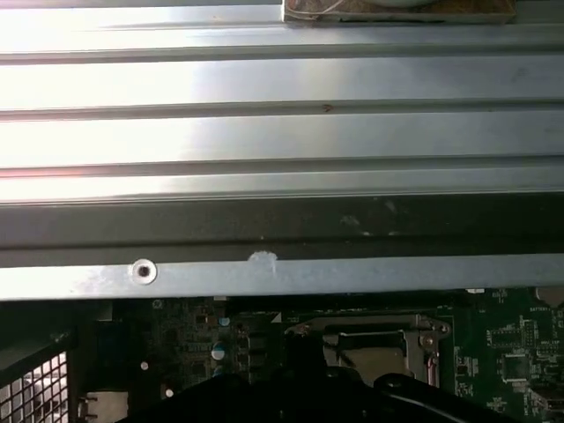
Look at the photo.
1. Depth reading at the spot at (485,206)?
6.7 centimetres
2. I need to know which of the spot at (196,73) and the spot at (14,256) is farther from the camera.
The spot at (196,73)
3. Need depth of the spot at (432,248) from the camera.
6.7 centimetres
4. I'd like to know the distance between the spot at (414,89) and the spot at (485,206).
20.5 centimetres
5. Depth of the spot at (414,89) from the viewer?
24.4 centimetres
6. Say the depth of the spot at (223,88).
24.3 centimetres
